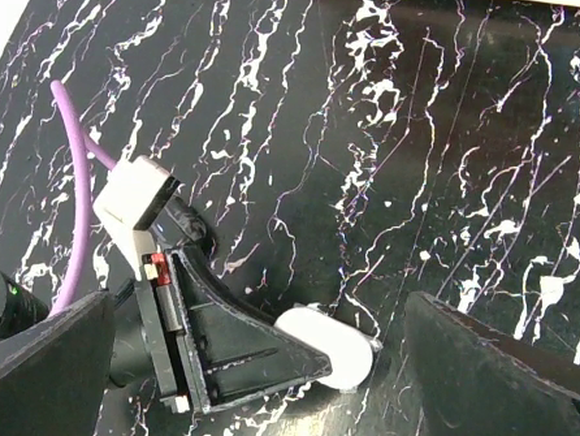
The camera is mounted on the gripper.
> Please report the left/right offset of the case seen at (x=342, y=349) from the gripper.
Close to 5 centimeters to the right.
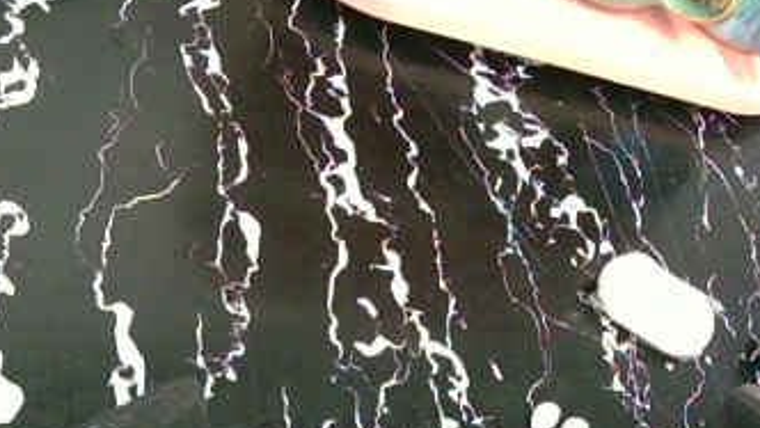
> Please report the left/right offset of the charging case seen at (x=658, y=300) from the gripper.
Close to 10 centimeters to the right.
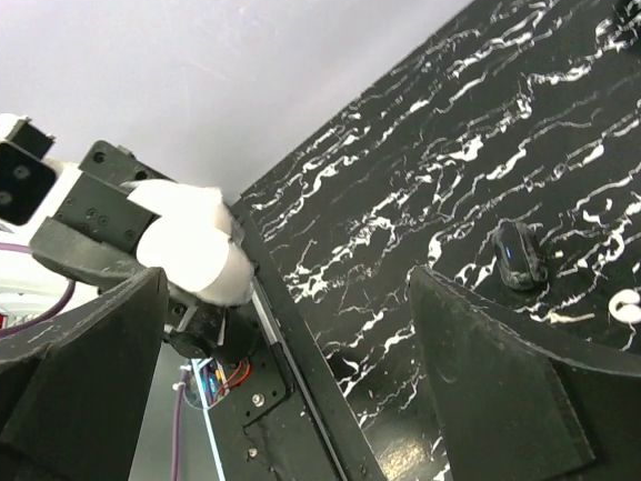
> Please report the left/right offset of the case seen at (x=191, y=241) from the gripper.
Close to 4 centimeters to the left.
